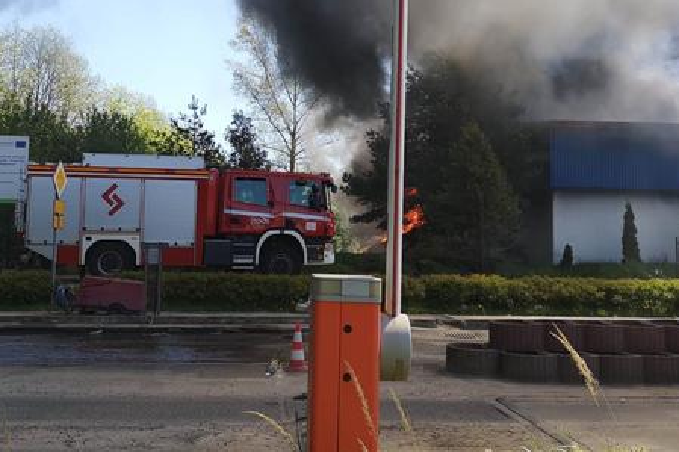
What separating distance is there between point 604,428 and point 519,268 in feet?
62.7

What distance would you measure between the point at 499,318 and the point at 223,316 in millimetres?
4994

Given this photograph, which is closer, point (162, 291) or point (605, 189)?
point (162, 291)

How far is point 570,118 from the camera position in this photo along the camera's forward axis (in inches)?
834

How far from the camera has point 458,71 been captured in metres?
21.4

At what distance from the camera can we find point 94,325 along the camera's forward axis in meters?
12.0

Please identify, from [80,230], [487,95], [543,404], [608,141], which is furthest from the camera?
[608,141]

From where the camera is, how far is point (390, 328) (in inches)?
117

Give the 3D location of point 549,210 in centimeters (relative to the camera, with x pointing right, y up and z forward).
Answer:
(781, 57, 2843)

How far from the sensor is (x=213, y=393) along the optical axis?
21.9 ft

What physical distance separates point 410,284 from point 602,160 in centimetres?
1565

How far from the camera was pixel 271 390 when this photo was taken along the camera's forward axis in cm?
680

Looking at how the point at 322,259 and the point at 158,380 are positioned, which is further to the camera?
the point at 322,259

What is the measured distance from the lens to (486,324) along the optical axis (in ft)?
43.8

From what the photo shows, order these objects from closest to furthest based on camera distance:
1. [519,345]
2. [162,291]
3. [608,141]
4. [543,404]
1. [543,404]
2. [519,345]
3. [162,291]
4. [608,141]

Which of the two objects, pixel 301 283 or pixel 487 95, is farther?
pixel 487 95

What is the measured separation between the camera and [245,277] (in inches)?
562

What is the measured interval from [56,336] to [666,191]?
23.3 m

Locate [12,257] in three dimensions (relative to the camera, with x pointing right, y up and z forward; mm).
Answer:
(-9219, -890, 21515)

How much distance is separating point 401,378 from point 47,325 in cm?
1028

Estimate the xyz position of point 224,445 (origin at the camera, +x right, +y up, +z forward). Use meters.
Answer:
(-0.74, -1.41, 5.01)

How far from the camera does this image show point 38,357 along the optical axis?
8.74 metres

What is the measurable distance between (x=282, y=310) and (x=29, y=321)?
434 centimetres
